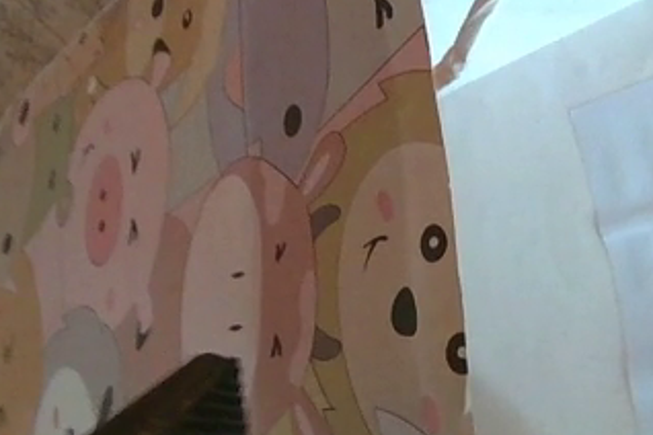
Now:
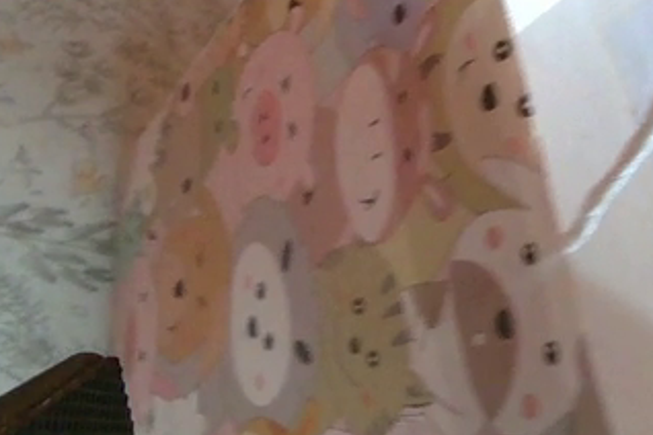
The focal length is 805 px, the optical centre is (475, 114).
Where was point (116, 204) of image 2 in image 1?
out of view
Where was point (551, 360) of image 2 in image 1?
out of view
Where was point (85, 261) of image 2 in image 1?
out of view
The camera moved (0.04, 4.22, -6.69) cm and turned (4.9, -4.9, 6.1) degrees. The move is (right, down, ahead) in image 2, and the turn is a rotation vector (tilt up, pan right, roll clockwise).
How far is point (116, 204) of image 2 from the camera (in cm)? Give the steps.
Match in image 1: out of view, so can't triangulate
Depth ≈ 38.6 cm
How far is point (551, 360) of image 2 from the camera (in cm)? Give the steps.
Match in image 1: out of view, so can't triangulate
Depth ≈ 15.6 cm
